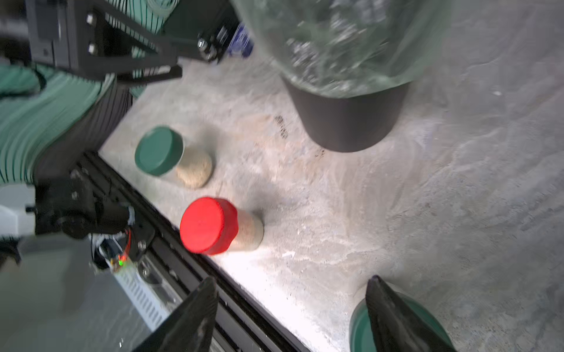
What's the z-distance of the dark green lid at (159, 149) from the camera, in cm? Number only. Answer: 32.5
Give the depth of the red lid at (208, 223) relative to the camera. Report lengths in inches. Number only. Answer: 9.8
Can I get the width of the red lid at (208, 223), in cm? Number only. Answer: 7.6
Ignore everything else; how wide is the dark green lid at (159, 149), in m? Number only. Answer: 0.075
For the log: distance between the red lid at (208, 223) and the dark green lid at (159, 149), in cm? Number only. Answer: 16.5
